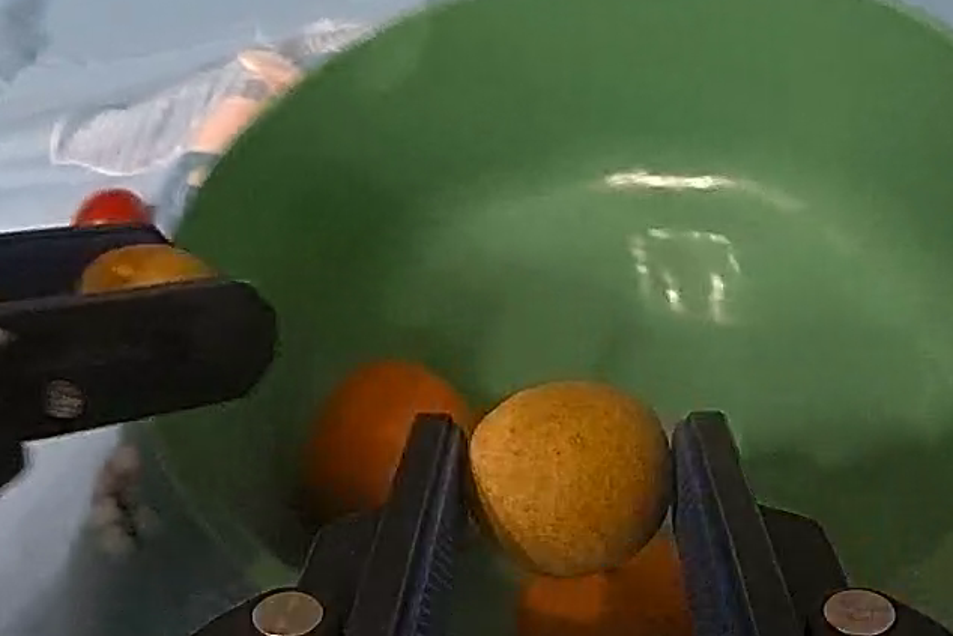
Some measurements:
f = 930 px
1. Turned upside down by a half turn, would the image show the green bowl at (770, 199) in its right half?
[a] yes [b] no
[b]
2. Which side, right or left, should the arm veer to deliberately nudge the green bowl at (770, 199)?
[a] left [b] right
[b]
